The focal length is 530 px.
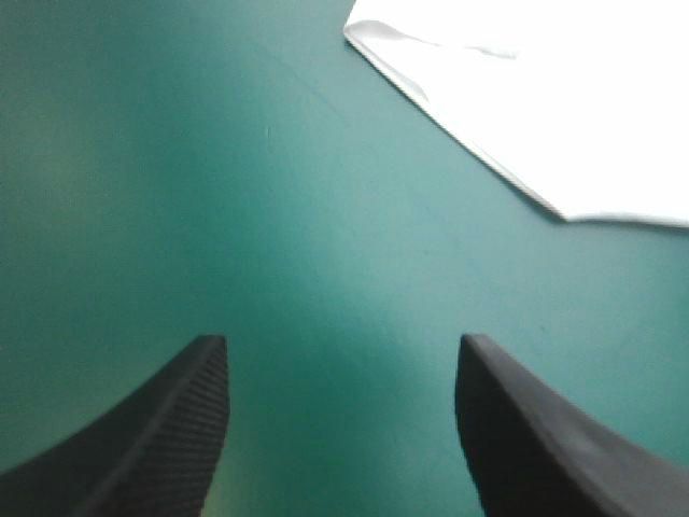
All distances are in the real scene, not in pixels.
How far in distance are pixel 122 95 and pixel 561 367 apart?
0.288 meters

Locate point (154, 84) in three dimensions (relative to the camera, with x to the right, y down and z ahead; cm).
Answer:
(-11.0, -8.7, 31.7)

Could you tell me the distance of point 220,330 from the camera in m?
0.287

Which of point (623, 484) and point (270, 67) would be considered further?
point (270, 67)

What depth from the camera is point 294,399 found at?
278 mm

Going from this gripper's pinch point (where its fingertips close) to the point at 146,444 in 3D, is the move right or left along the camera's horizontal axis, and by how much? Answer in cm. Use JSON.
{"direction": "left", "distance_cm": 2.9}

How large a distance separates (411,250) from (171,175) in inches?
5.61

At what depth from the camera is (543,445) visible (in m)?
0.075

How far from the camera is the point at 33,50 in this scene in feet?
1.069

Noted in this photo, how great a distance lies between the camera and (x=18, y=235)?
30.3 centimetres

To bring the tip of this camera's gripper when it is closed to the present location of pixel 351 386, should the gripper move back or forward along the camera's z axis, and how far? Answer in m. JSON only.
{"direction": "forward", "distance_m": 0.158}

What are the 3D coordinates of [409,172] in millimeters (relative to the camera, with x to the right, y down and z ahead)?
(39, -33, 298)

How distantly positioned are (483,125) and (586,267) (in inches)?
3.66

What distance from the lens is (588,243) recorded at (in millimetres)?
286

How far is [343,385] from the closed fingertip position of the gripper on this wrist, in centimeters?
16.6

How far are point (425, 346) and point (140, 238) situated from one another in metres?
0.167

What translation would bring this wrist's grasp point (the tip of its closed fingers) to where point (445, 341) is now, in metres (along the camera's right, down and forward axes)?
(0.053, 0.026, 0.160)

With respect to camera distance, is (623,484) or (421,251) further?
(421,251)

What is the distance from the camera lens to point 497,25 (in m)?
0.297

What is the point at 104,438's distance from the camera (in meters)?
0.077

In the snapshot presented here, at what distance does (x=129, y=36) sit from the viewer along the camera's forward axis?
324 mm

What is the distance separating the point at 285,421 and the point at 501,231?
0.152m

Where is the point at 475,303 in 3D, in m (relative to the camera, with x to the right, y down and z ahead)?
(0.072, 0.038, 0.283)

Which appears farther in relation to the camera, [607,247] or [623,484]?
[607,247]

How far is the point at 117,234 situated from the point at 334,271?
12.4 centimetres
